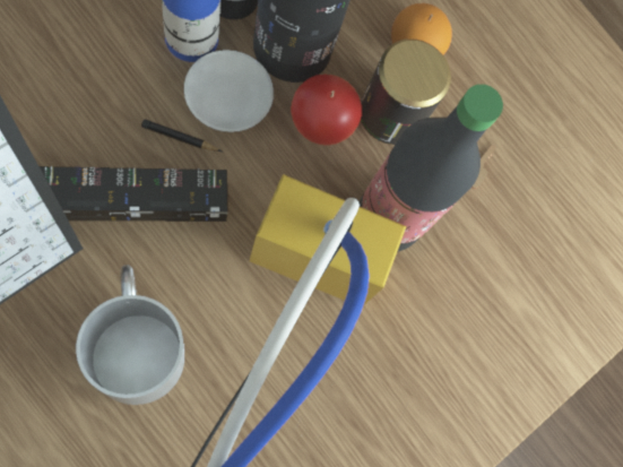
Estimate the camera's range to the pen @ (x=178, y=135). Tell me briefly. Depth: 852 mm.
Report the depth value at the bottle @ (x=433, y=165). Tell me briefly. Maybe 655 mm.
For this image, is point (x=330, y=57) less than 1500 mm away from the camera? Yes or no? Yes
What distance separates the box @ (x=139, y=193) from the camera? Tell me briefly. Roughly 800 mm from the viewpoint.
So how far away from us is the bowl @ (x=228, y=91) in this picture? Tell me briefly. It's about 879 mm away.
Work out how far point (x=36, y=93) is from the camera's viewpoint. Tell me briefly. Point (x=36, y=93) sits about 853 mm away.
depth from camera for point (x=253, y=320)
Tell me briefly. I'd estimate 821 mm.
